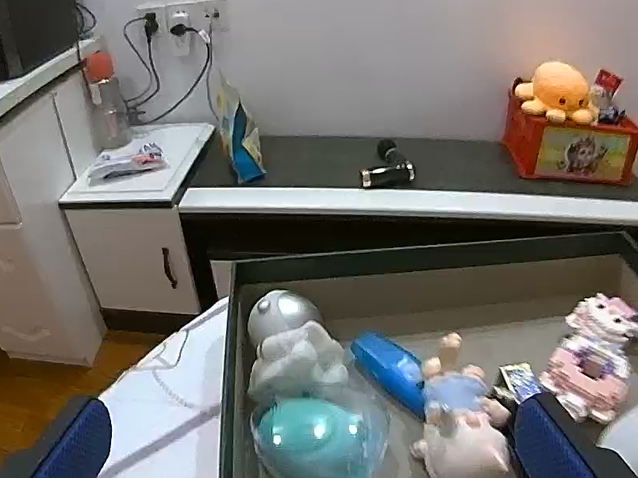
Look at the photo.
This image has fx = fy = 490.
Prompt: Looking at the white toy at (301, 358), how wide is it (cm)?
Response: 4.4 cm

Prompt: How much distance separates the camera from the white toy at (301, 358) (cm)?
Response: 24.7 cm

